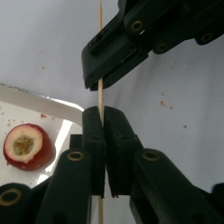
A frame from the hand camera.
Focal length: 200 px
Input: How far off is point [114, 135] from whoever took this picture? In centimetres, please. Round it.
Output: Close to 8 cm.
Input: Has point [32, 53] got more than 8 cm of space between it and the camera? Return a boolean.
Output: true
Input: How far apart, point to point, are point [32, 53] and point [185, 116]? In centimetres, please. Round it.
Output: Approximately 14 cm.
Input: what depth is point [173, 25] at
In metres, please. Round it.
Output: 0.11 m.
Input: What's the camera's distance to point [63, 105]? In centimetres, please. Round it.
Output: It's 14 cm away.
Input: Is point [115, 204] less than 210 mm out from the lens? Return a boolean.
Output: true
